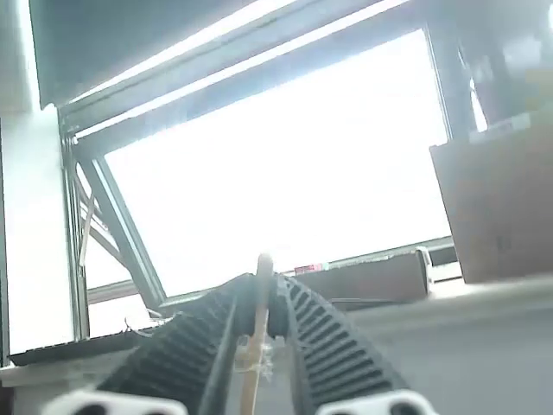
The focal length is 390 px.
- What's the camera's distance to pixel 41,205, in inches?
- Estimated at 31.6 inches.
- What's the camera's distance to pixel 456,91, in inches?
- Estimated at 28.1 inches.
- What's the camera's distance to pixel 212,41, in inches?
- Estimated at 30.5 inches.
